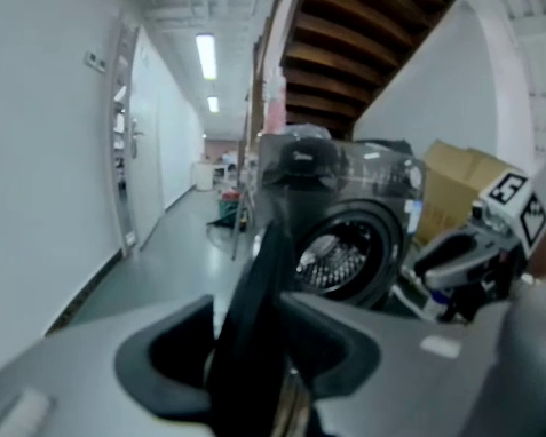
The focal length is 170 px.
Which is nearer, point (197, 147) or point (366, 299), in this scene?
point (366, 299)

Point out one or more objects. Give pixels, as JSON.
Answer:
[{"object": "door", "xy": [261, 295]}]

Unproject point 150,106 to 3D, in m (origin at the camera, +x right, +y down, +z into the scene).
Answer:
(-1.219, -1.156, 1.283)

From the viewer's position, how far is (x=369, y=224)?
513 mm

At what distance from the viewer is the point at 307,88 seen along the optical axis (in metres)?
1.568

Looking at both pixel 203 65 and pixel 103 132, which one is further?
pixel 203 65

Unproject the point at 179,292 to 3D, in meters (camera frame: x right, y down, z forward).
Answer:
(-0.575, 0.475, 0.935)

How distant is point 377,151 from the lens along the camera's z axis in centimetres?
42.6

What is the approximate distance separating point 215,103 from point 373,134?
3.617 meters

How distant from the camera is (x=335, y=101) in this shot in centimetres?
182.1

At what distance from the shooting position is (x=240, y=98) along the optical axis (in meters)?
3.580

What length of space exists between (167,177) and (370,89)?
9.440ft

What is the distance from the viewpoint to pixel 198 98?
10.747 ft

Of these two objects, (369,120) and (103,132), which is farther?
(369,120)

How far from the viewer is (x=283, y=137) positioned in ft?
1.271

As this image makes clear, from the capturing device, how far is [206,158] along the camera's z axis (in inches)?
156.59

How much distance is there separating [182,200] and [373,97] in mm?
3224

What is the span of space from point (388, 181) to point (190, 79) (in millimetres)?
3786
